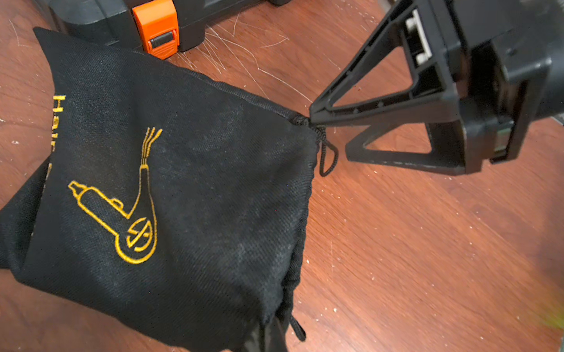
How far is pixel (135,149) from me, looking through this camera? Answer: roughly 17.8 centimeters
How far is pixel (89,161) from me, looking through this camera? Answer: roughly 17.5 centimeters
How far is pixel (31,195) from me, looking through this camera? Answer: roughly 17.6 centimeters
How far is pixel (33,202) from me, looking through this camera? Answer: roughly 17.6 centimeters
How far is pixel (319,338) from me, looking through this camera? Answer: roughly 21.2 centimeters
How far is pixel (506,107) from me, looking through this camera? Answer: roughly 14.0 centimeters
